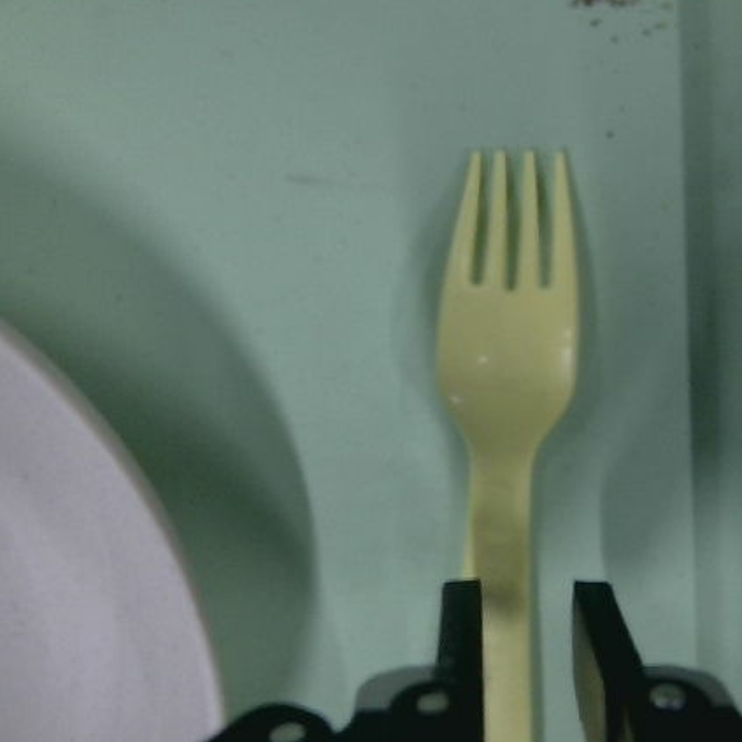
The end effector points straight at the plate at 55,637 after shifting 10 cm left and 0 cm down.
